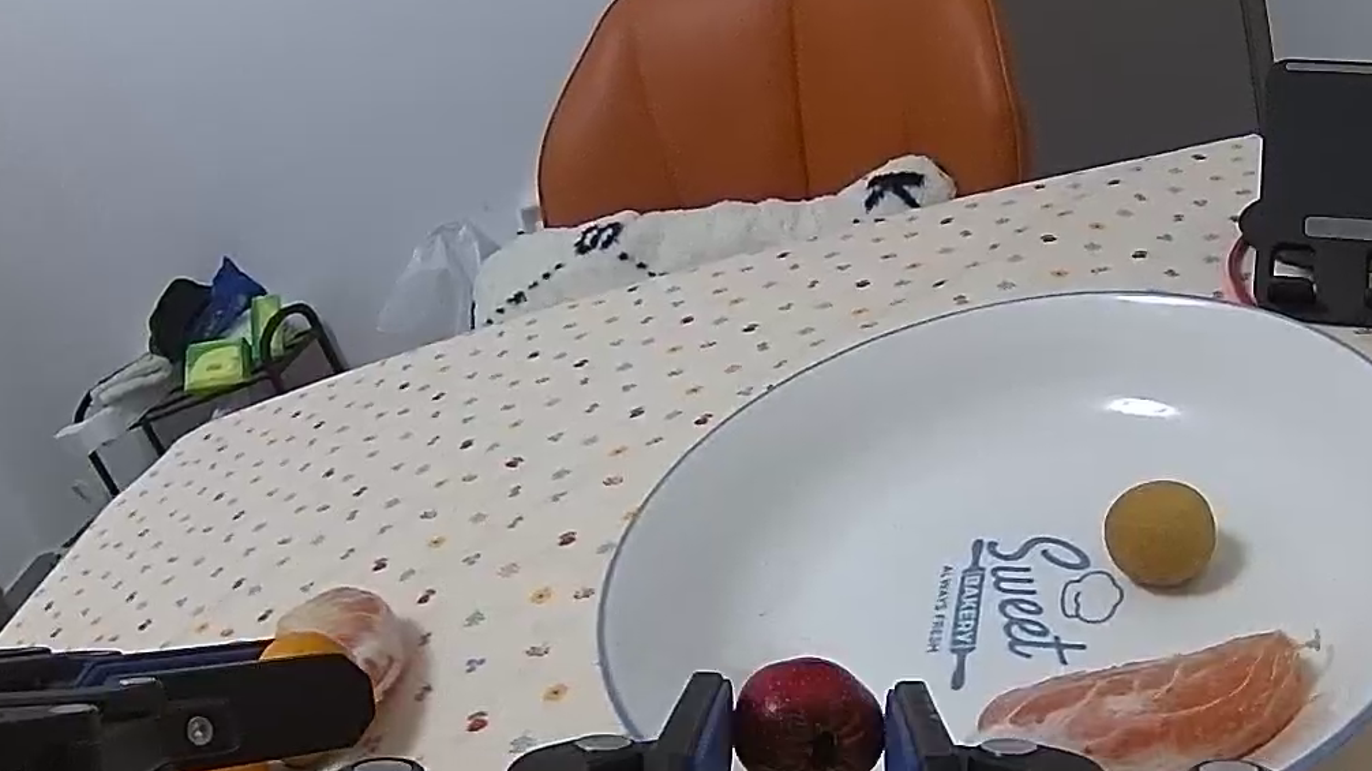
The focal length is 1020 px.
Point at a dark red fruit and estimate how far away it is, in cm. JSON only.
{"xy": [808, 728], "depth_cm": 12.8}
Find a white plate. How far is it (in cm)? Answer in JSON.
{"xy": [786, 455], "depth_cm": 30.2}
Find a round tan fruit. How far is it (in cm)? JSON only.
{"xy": [1158, 532], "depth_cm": 23.5}
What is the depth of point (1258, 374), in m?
0.262
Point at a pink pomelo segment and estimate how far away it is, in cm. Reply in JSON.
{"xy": [1154, 706], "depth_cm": 18.0}
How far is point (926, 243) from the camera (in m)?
0.494
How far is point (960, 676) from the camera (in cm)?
23.7
